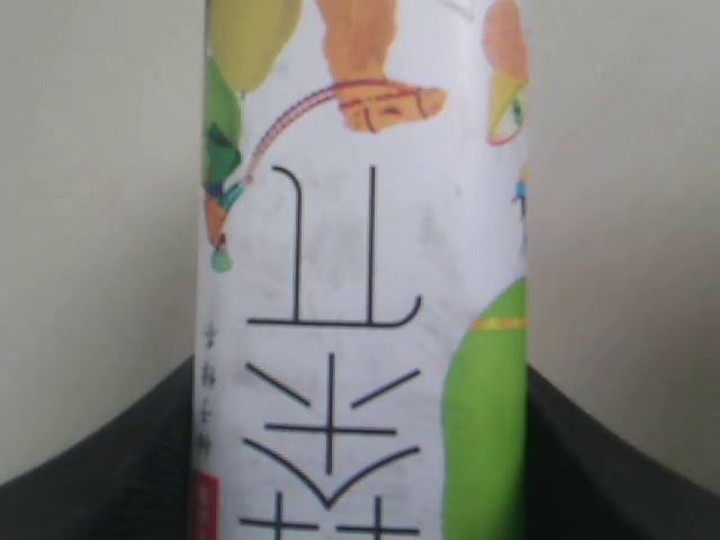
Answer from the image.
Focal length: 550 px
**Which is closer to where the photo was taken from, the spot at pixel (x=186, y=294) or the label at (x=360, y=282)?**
the label at (x=360, y=282)

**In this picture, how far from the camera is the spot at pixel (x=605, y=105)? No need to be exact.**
17 cm

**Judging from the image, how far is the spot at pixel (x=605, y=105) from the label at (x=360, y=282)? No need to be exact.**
13 cm

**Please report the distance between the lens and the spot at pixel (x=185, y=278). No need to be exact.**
19 cm

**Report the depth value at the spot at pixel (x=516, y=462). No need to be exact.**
9 cm

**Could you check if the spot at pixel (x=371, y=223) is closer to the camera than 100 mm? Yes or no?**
yes

